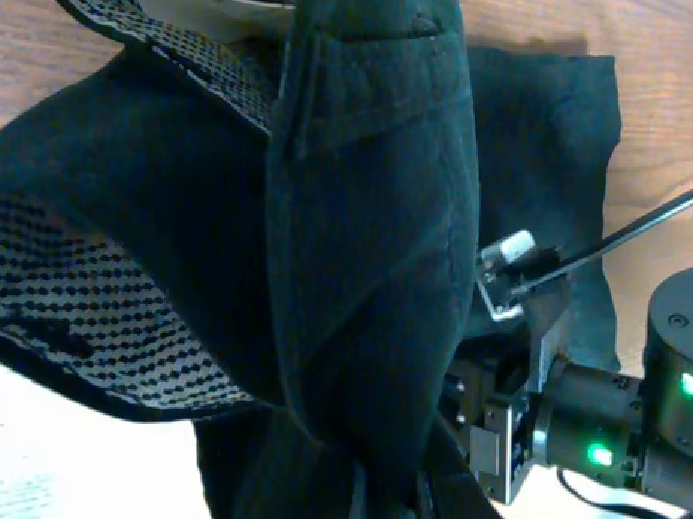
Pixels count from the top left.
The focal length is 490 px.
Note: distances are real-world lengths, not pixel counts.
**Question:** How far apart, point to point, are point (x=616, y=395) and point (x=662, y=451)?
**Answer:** 31 millimeters

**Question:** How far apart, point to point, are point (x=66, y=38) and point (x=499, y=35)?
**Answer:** 267 millimeters

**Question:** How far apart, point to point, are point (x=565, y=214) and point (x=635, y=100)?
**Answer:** 132 millimeters

